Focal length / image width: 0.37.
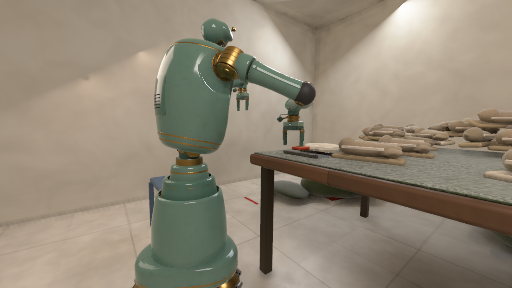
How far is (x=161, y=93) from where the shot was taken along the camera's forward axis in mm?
823

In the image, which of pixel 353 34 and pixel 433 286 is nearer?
pixel 433 286

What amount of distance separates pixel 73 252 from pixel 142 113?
1.36m

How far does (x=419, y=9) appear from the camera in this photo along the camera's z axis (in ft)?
8.40

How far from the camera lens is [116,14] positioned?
1994mm

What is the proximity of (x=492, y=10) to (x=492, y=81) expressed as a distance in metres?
0.73

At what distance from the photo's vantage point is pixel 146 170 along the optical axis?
89.45 inches

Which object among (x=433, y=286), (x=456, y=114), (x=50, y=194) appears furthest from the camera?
(x=456, y=114)

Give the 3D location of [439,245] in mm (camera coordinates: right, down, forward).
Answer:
(1341, 742, 1472)

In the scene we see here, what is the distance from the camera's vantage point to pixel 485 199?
446 mm

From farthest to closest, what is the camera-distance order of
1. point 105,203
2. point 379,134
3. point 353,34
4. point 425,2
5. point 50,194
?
point 353,34
point 425,2
point 105,203
point 50,194
point 379,134

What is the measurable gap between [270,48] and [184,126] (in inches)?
111.10

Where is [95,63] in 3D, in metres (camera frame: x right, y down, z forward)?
(-1.537, -0.771, 1.930)

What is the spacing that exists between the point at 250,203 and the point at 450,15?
316.0 centimetres

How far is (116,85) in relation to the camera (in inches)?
80.41

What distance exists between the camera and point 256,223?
1.77 meters

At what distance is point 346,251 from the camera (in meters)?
1.39

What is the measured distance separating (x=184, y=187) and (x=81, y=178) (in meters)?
1.74

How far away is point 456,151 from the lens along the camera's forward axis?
50.49 inches

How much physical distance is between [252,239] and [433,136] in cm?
145.4

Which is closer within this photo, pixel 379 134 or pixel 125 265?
pixel 125 265

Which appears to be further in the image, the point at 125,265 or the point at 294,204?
the point at 294,204

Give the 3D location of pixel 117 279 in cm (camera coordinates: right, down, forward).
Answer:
(-76.7, 75.0, 111.6)
